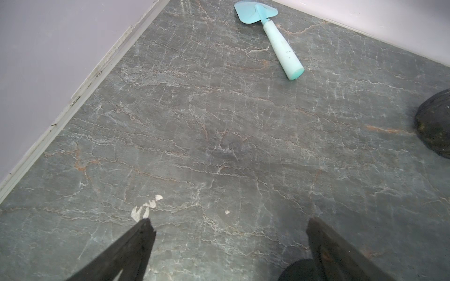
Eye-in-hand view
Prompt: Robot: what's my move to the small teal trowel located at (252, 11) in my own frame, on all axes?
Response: I'd say 4.5 cm right, 15.1 cm up and 28.5 cm forward.

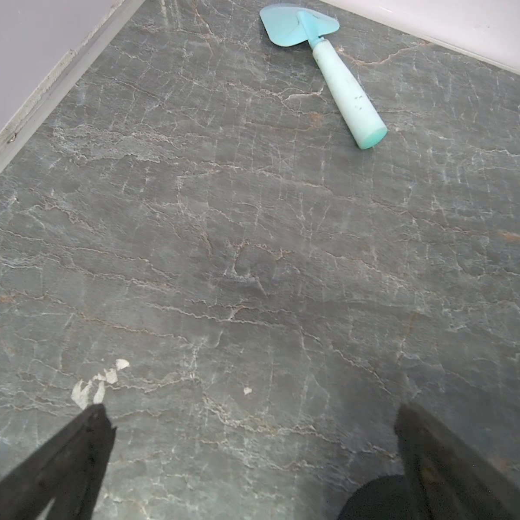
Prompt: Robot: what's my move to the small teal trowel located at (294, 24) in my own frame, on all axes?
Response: I'd say 4.5 cm right, 14.8 cm up and 28.5 cm forward.

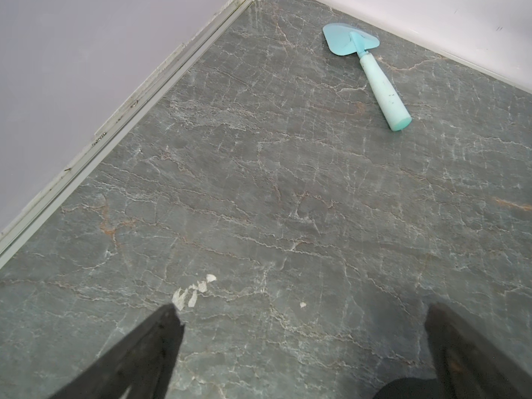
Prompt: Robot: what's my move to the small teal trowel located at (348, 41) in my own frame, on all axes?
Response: I'd say 6.8 cm right, 8.6 cm up and 31.9 cm forward.

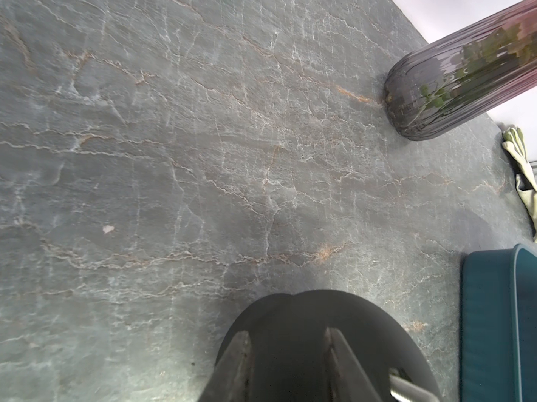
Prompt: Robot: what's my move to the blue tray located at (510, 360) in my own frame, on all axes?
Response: I'd say 26.2 cm right, 19.7 cm down and 12.2 cm forward.

